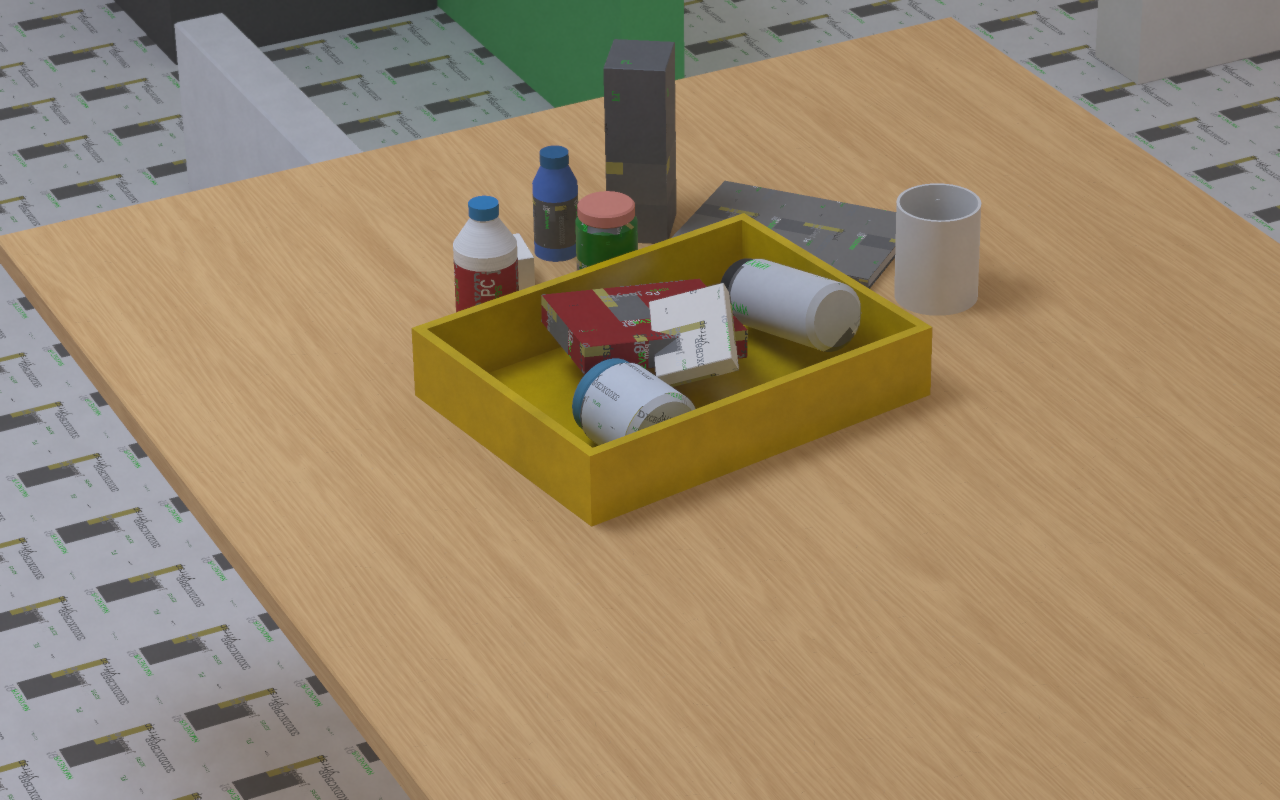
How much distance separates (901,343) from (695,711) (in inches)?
21.60

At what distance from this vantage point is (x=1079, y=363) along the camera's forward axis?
138.87 inches

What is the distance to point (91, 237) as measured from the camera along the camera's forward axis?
3.79 metres

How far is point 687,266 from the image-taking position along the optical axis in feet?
11.88

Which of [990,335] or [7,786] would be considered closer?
[990,335]

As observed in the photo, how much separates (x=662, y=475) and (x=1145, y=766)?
58.1 cm

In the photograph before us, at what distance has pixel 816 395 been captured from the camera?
3.38m

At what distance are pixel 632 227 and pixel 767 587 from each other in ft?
1.76

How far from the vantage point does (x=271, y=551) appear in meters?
3.25

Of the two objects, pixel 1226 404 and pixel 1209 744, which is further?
pixel 1226 404

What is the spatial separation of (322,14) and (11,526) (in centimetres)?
153.6

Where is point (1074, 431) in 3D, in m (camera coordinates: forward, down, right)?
(3.414, 0.030, 0.413)

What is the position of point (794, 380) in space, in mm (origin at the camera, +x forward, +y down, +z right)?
(3359, -18, 144)

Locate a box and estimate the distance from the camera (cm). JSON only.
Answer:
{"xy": [642, 132], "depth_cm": 369.5}

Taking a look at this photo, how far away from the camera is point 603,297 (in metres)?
3.50

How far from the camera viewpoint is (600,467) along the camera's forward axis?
3256mm

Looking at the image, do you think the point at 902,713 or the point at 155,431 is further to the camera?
the point at 155,431

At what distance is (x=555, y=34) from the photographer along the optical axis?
5.55 metres
